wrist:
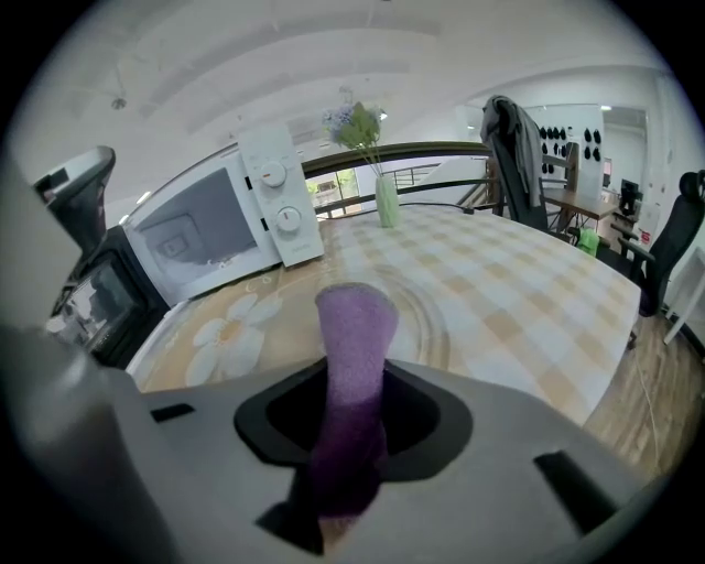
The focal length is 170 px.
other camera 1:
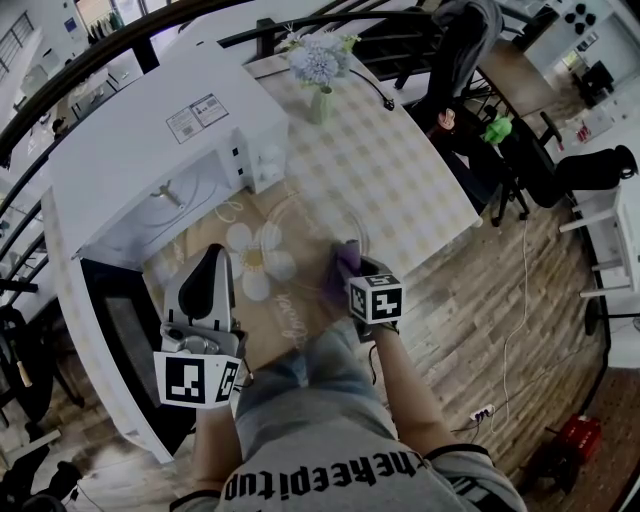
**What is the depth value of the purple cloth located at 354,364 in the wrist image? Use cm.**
9

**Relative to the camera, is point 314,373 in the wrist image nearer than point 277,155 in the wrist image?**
Yes.

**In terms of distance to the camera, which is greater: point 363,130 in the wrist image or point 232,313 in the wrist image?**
point 363,130 in the wrist image

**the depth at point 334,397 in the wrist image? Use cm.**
8

